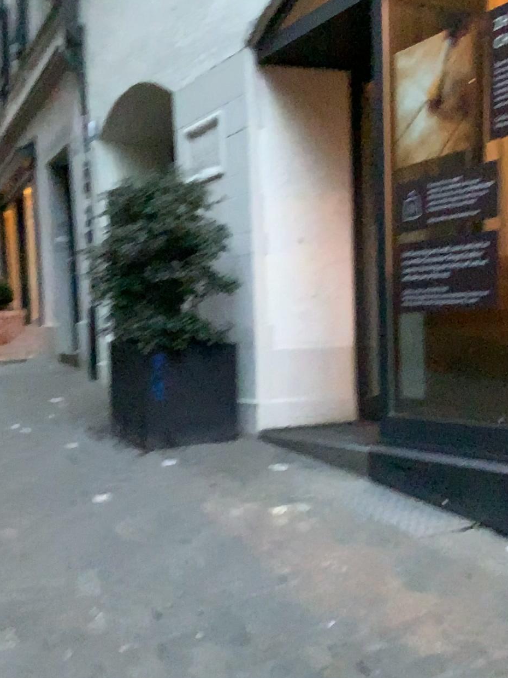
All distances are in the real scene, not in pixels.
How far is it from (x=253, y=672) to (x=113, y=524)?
4.51 feet

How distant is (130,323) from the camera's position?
501cm

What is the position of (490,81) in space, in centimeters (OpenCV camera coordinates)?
(94, -102, 349)

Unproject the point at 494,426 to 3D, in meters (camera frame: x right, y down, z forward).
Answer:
(1.02, 0.37, 3.65)

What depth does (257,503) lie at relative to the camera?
386 centimetres

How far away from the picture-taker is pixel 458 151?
12.6 feet

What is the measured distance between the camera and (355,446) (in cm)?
465

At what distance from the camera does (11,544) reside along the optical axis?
3.39m

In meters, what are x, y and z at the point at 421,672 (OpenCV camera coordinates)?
(0.47, 0.93, 2.38)

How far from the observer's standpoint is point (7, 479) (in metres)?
4.20

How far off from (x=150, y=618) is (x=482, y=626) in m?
1.04

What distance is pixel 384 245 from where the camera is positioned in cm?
433

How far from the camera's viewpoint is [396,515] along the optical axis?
3.66 m

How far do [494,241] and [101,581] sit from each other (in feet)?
6.78

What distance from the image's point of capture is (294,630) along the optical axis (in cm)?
264
